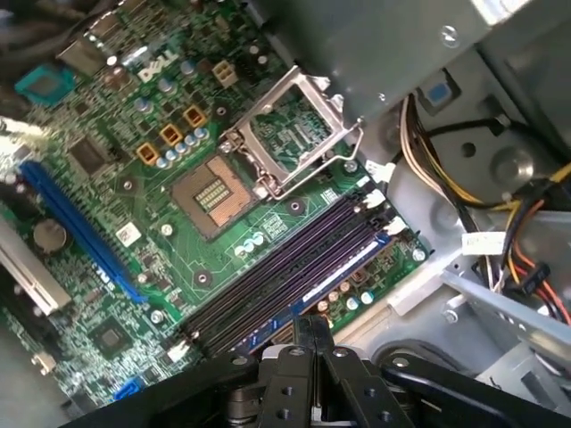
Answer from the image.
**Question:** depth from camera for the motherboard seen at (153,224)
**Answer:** 22.2 cm

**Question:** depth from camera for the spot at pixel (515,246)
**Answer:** 19.9 cm

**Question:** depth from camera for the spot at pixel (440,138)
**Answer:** 23.1 cm

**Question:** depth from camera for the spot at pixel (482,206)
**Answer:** 21.6 cm

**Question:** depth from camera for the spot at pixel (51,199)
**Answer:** 21.1 cm

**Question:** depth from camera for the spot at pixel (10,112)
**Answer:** 20.9 cm

